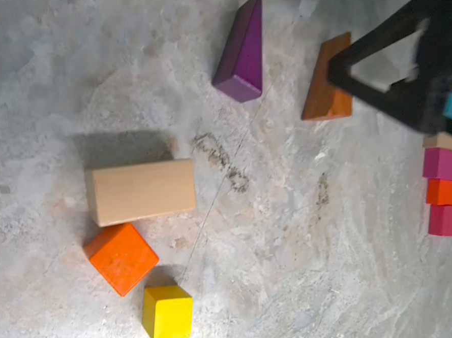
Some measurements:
A ruler laid along the beige block near column 133, row 193 would read about 6.0 cm.
The distance between the lens and the beige block near column 133, row 193 is 18.9 cm.
